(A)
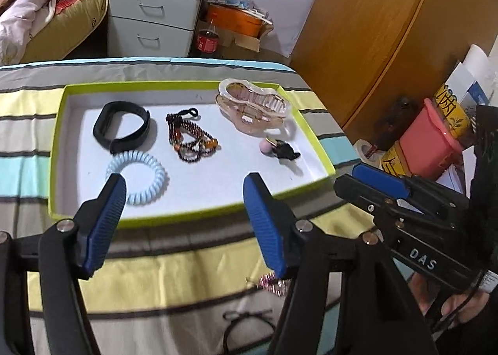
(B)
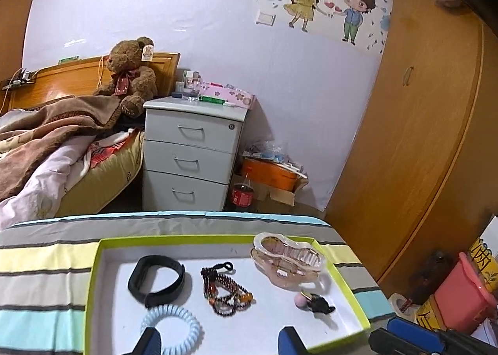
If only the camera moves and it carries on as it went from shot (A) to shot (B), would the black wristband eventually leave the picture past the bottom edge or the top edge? the bottom edge
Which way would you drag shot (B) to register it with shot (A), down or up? up
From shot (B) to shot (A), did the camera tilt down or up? down
